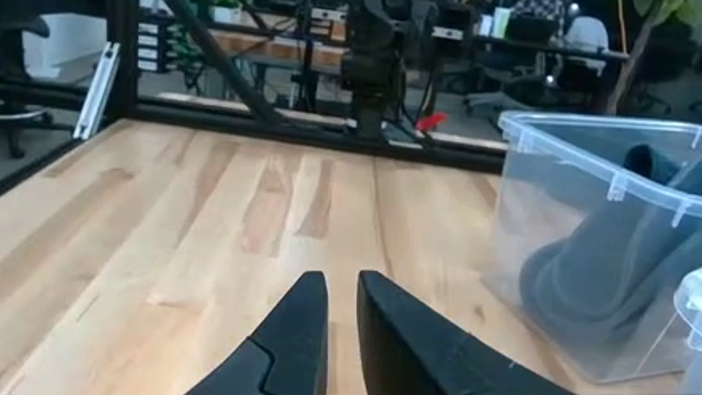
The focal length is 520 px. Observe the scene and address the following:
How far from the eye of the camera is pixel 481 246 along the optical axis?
0.538 m

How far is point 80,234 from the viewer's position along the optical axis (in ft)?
1.386

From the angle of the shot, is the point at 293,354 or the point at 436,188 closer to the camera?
the point at 293,354

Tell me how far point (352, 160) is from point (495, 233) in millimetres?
285

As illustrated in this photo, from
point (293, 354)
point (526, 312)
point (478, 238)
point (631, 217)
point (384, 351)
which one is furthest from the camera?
point (478, 238)

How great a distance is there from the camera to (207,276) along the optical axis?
403 mm

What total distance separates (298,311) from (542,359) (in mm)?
347

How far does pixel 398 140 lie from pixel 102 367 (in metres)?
0.547

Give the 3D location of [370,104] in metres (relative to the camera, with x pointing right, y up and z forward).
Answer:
(0.025, 0.131, 0.742)

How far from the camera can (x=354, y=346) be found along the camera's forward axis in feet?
1.176

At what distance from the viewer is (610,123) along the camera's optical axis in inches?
19.03

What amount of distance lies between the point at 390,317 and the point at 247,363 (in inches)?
1.11

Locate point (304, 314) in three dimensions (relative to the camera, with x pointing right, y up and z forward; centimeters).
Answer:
(-0.8, -1.9, 8.2)

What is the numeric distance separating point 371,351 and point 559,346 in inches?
13.92

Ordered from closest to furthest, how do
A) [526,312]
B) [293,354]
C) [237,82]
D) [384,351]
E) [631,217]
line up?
[293,354], [384,351], [631,217], [526,312], [237,82]

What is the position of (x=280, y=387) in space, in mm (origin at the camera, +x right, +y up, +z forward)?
(-8, -23, 60)

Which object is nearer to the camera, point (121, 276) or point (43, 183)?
point (121, 276)

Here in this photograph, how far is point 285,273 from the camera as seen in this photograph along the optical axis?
42.8cm

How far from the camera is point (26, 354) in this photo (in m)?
0.292

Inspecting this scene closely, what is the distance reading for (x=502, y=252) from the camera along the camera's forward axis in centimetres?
47.6

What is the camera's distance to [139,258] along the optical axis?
40.6 cm

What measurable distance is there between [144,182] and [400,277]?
293 mm
